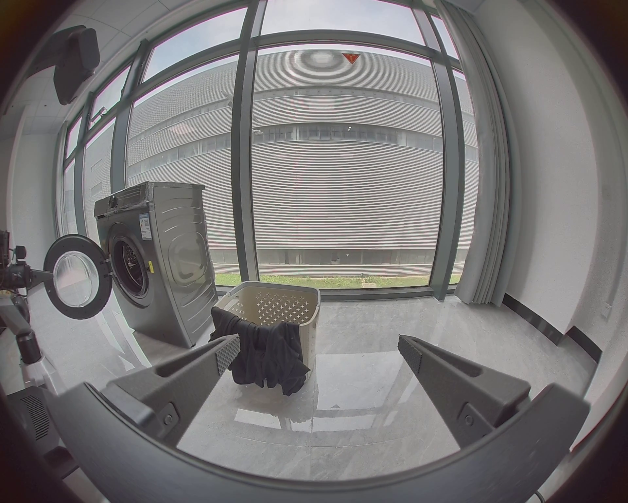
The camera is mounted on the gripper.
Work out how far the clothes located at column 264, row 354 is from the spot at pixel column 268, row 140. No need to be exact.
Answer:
~121 centimetres.
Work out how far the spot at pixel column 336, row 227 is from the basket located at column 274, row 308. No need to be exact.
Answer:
~68 centimetres.
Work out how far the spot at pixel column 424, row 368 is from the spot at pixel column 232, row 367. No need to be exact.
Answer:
~68 centimetres.
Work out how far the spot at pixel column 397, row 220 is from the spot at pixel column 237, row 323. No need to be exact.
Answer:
~116 centimetres.
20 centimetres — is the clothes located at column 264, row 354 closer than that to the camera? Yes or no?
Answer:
No.
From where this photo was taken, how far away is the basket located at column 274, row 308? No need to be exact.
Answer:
~77 centimetres.
